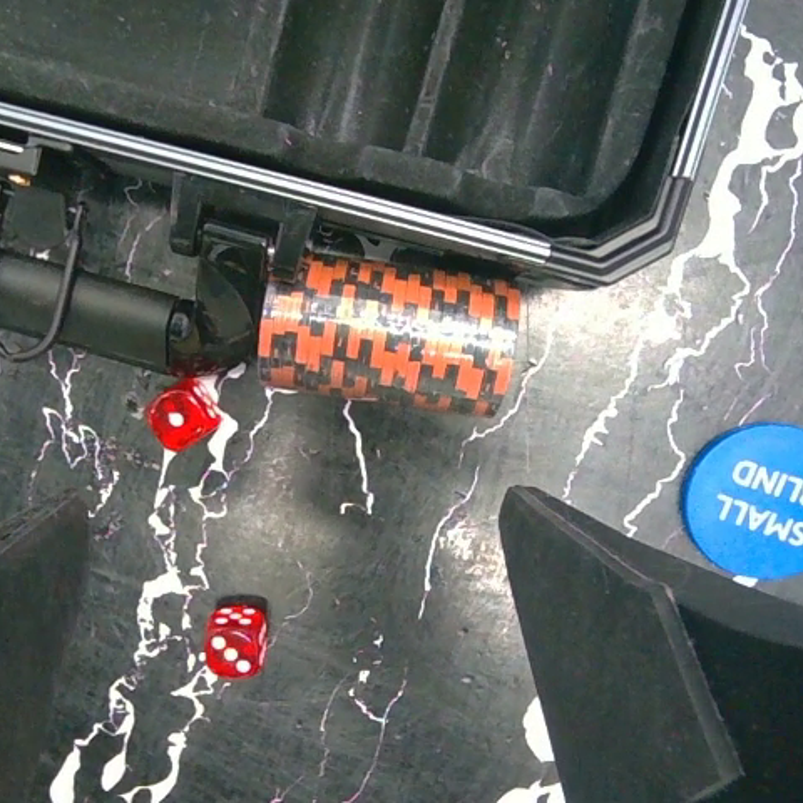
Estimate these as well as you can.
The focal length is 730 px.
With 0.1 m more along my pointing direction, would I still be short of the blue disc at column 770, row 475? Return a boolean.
False
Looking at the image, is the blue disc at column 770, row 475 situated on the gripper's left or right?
Right.
